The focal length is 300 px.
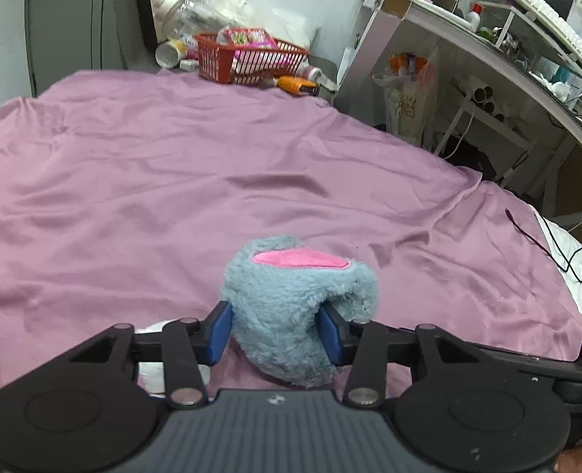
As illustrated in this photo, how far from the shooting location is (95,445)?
0.037m

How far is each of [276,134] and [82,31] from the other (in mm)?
1121

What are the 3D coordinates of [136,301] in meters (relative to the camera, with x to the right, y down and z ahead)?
(-0.109, 0.046, 0.192)

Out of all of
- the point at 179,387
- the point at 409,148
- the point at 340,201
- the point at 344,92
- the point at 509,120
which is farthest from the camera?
the point at 509,120

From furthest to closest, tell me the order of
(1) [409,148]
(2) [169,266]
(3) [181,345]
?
1. (1) [409,148]
2. (2) [169,266]
3. (3) [181,345]

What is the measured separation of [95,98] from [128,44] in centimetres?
25.8

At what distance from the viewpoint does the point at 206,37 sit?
47.7 centimetres

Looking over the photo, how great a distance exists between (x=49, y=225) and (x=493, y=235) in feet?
1.754

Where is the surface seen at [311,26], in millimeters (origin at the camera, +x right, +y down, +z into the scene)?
(67, -610, 723)

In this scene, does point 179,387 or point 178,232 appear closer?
point 179,387

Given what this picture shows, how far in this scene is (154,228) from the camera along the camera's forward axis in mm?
235

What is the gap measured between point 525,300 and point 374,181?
25.3cm

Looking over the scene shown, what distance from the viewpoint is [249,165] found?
0.313 metres

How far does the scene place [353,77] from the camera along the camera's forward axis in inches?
21.25

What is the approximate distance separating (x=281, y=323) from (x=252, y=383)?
6.8cm

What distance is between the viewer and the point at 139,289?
199mm

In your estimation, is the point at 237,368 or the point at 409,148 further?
the point at 409,148

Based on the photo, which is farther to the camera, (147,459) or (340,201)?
(340,201)

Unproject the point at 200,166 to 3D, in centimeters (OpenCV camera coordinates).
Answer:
(-9.3, -7.3, 29.8)

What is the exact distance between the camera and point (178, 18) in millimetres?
502

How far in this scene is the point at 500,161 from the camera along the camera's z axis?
2.764 ft

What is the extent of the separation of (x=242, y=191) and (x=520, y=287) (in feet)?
1.206

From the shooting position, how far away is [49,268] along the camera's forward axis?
18.5 cm
